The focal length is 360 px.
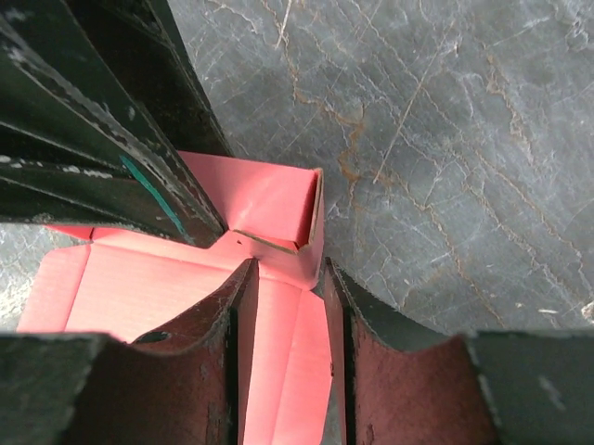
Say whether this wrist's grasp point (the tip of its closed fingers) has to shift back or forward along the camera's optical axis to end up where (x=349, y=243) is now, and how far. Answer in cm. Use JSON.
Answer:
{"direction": "forward", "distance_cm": 3.4}

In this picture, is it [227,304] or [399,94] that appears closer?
[227,304]

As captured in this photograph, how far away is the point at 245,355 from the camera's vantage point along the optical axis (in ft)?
0.350

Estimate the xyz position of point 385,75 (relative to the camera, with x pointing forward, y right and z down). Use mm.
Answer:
(185, 46, -76)

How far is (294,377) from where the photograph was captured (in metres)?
0.179

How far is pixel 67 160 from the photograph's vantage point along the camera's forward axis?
0.274ft

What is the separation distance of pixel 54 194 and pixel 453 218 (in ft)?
0.539

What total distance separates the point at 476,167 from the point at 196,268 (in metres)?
0.151

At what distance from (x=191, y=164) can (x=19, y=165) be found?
0.047 meters

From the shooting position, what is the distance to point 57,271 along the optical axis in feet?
0.636

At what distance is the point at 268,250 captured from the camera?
4.82 inches

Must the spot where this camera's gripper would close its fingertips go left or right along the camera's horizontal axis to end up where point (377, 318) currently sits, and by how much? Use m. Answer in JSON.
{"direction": "right", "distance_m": 0.022}

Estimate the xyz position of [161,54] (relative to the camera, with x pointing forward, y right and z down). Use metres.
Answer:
(0.095, -0.035, -0.045)

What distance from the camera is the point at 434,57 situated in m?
0.183

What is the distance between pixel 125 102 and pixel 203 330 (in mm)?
51

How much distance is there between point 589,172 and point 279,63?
0.162 metres

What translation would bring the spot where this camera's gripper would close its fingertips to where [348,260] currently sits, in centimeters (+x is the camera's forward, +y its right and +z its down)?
(3.4, 2.9, 0.0)

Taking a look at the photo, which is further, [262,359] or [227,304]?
[262,359]

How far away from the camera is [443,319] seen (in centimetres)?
17.7

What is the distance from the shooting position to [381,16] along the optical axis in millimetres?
187

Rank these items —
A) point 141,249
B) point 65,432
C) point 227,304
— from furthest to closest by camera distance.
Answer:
point 141,249 → point 227,304 → point 65,432

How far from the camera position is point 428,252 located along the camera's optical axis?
0.587ft

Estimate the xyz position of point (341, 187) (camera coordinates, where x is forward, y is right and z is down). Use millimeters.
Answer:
(186, 23, -18)

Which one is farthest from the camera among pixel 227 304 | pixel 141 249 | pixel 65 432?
pixel 141 249

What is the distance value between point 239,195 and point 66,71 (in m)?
0.058

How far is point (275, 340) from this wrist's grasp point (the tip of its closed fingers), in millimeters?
52
